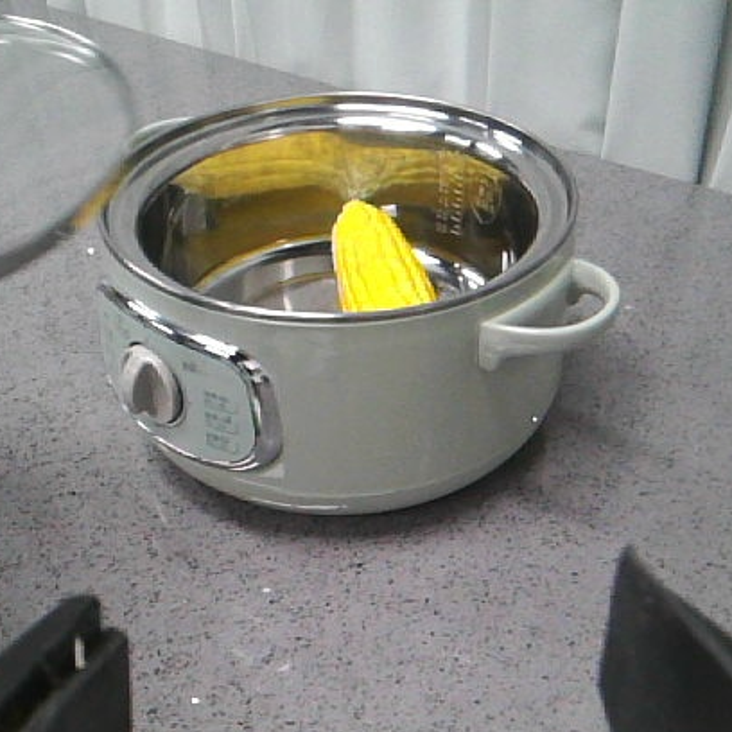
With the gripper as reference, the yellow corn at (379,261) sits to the right.
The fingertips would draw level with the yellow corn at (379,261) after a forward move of 0.36 m.
